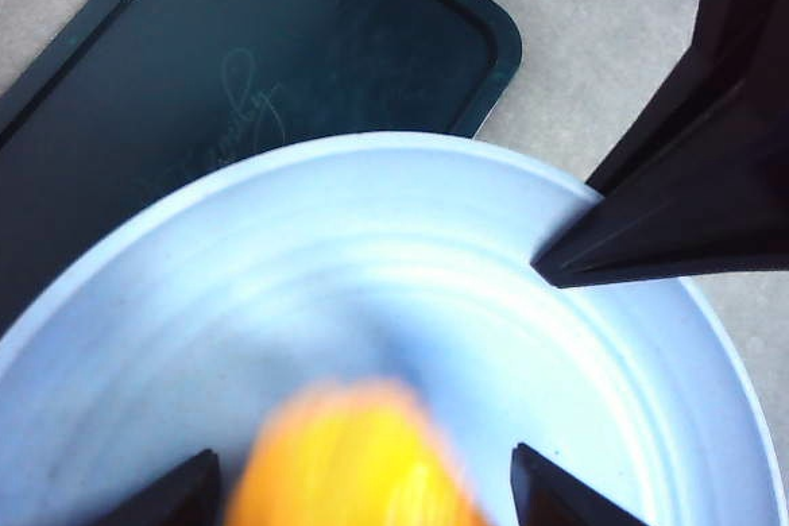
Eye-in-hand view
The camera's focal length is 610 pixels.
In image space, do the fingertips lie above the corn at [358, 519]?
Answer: Yes.
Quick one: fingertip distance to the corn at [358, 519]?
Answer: Close to 2.2 cm.
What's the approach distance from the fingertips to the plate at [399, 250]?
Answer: Close to 4.0 cm.
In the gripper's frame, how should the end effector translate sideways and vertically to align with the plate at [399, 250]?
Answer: Shift 0.7 cm to the right and 3.4 cm up.
